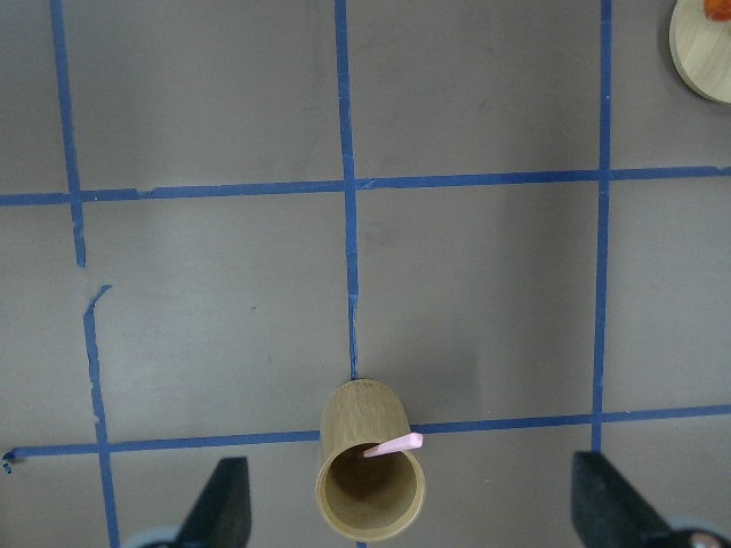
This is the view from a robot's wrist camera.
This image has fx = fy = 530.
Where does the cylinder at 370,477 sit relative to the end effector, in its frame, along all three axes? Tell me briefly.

1.1 cm to the left, 14.7 cm down and 29.0 cm forward in the hand's frame.

